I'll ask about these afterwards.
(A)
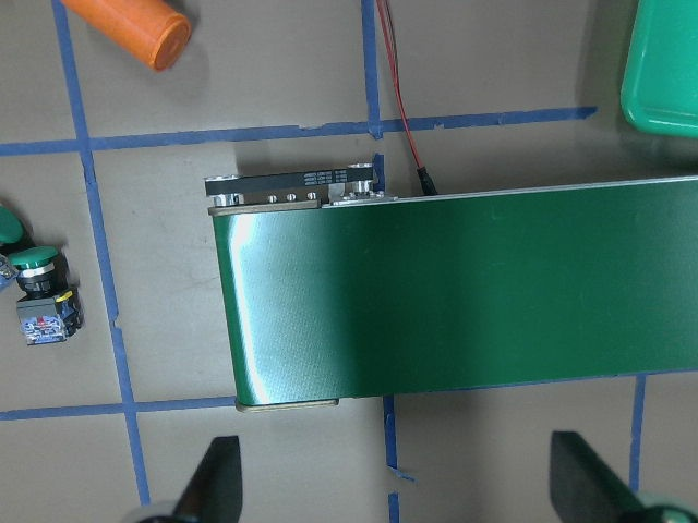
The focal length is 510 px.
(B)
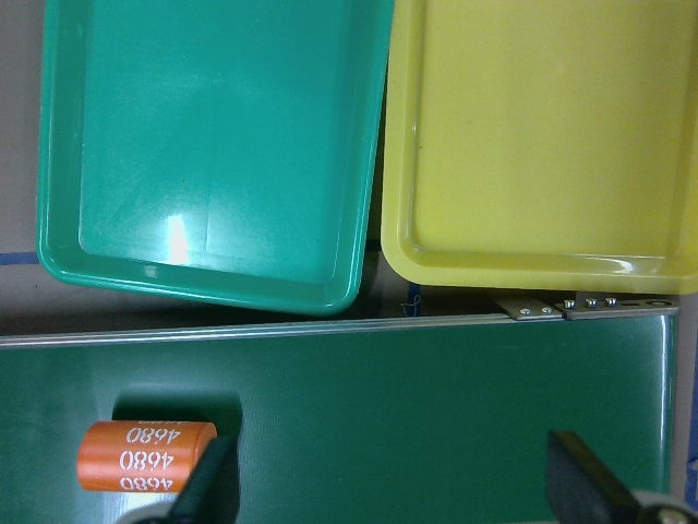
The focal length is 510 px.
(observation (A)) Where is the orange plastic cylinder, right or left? left
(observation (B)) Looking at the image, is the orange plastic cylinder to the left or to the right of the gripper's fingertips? left
